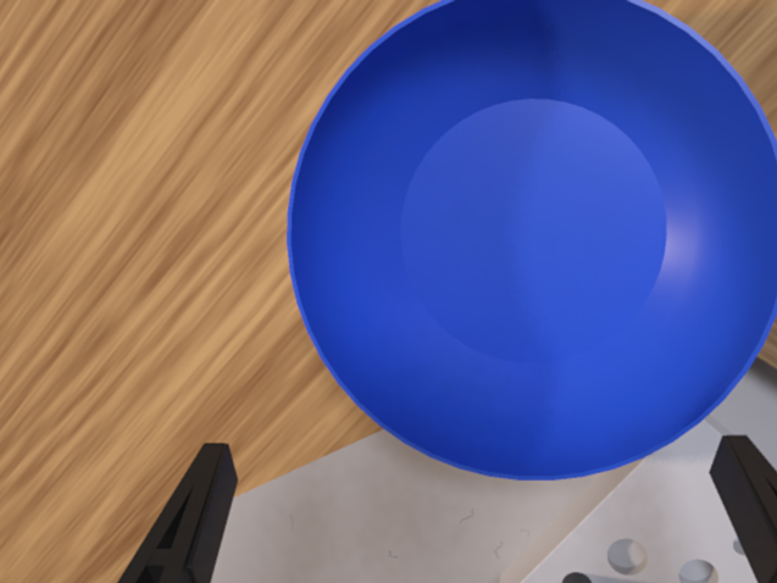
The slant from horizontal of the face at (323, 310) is 78 degrees.
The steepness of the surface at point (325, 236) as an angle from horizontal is 65 degrees.
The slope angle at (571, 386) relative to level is 41 degrees.
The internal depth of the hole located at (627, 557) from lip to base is 0.4 centimetres.
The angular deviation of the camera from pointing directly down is 17 degrees.
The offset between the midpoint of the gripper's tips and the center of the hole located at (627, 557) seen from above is 7.1 centimetres.
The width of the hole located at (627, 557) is 1.2 centimetres.
